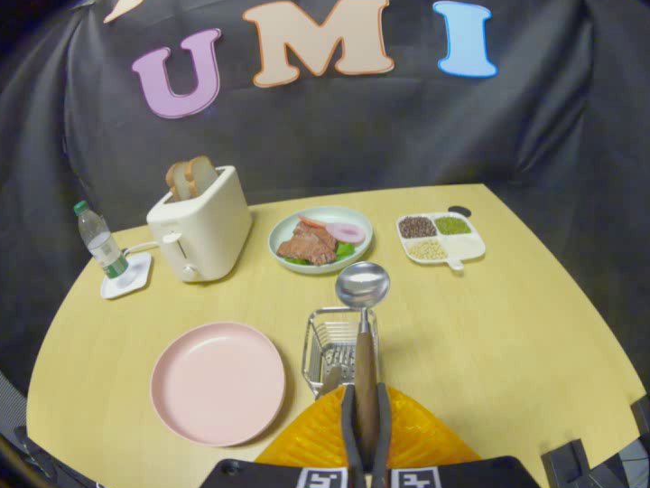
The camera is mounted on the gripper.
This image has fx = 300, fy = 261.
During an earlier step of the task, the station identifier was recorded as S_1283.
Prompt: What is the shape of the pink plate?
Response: It is round.

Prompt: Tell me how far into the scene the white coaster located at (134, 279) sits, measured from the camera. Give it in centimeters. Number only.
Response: 58.2

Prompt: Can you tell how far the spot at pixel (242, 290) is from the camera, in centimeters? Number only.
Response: 51.9

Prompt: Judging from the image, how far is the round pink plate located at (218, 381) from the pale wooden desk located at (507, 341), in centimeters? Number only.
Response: 42.4

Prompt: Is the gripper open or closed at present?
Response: The gripper is closed around the handle of a utensil.

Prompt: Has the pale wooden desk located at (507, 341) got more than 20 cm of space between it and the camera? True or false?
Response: true

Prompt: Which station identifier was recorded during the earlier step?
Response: S_1283

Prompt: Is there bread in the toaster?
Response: Yes, there is.

